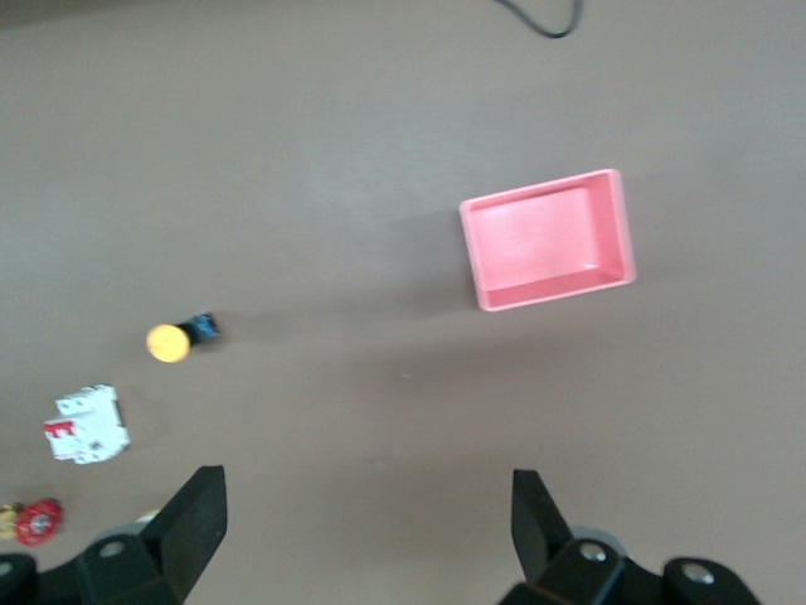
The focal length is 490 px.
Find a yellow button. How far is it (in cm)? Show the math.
Position in the image: (166, 340)
Edge pixels: (146, 343), (189, 343)
Apparent span = 189 - 146 = 43 px
Real span ≈ 4.4 cm
Depth = focal length · real span / apparent span = 490 · 4.4 / 43 = 50.1 cm
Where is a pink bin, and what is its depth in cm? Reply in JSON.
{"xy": [547, 240], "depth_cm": 52.5}
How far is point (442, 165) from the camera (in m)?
0.519
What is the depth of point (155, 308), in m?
0.560
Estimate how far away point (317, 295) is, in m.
0.547
